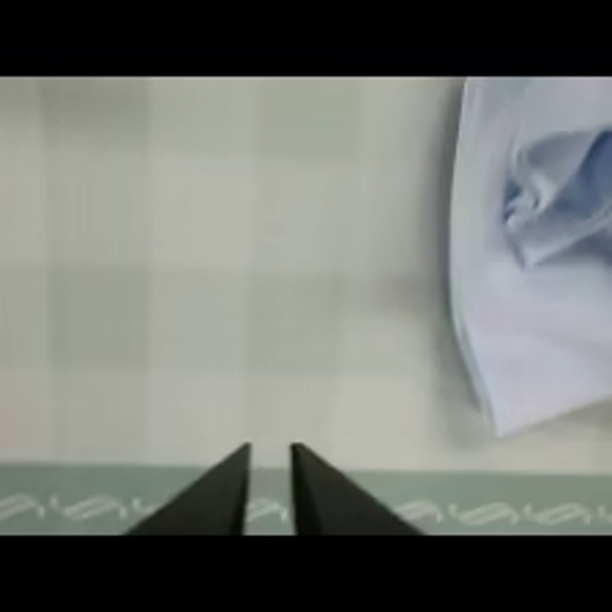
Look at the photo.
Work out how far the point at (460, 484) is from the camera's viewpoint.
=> 11.6 in
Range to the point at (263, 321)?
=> 10.6 in
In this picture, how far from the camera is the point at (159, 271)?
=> 10.3 in
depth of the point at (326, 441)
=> 11.2 in
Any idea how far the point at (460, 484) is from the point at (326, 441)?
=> 2.7 in
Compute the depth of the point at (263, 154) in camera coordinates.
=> 9.9 in
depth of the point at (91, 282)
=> 10.2 in
